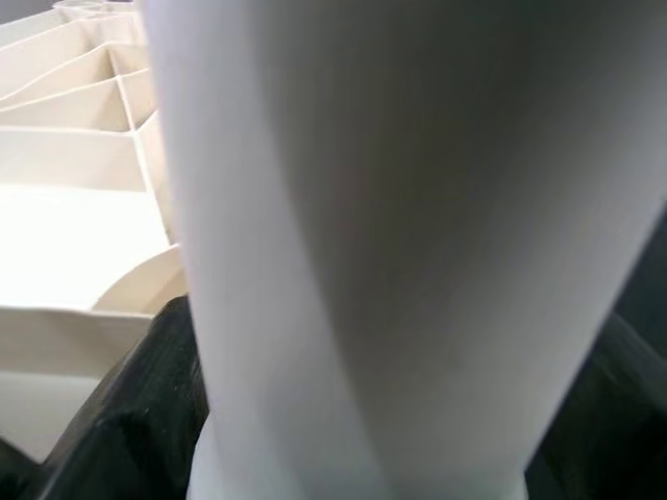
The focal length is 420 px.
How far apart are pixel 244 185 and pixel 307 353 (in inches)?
0.97

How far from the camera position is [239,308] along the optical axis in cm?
6.0

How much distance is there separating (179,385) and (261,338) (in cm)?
1.5

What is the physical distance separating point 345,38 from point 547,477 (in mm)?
73

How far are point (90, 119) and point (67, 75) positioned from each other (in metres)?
0.074

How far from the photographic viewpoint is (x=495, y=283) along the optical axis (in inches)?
2.06

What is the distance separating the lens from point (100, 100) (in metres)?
0.292

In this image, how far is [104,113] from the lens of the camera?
29.3 cm

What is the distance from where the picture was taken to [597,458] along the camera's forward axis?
6.1cm

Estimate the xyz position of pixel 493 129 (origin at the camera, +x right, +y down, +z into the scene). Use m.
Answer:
(0.017, -0.012, 0.045)

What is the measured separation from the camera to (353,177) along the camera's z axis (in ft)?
0.158

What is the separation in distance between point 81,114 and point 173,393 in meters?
0.289

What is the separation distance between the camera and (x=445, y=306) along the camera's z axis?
0.054 meters

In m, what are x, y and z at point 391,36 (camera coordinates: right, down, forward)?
(0.006, -0.021, 0.042)

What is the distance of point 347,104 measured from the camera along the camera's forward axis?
1.78 inches

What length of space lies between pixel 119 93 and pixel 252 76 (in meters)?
0.305

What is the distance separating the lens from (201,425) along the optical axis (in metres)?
0.067

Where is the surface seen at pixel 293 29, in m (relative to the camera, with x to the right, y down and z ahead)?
(-0.004, -0.023, 0.044)
